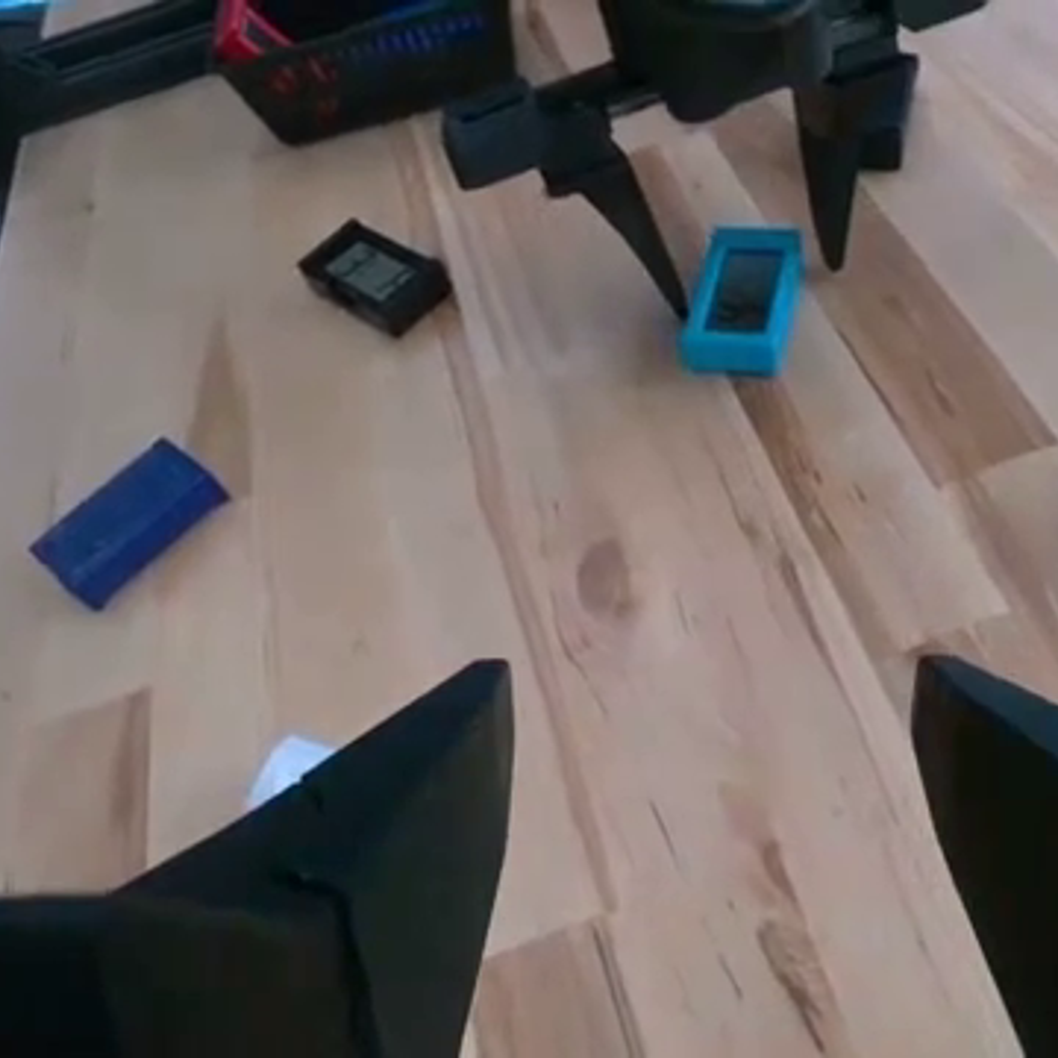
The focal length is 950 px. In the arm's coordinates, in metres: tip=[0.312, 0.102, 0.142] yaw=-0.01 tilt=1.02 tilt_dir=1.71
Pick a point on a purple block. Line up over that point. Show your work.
Purple block: at (163, 495)
Spot straight below the gripper: (843, 975)
Gap right in the image ≈ -0.223 m
Gap up in the image ≈ 0.166 m
Image right, in the arm's axes = (cos(yaw), sin(yaw)) = (cos(-0.01), sin(-0.01)) = (1.000, -0.010)
Image up, in the arm's axes = (-sin(yaw), cos(yaw)) = (0.010, 1.000)
Move = gap right × image right + gap up × image up = -0.223 × (1.000, -0.010) + 0.166 × (0.010, 1.000) = (-0.221, 0.168) m
Goal = tip + move = (0.312, 0.102) + (-0.221, 0.168) = (0.091, 0.270) m
Distance to move = √((-0.221)² + 0.168²) = 0.278 m
Lined up before moving (within 0.02 m)? 0.278 ≥ 0.02, so no
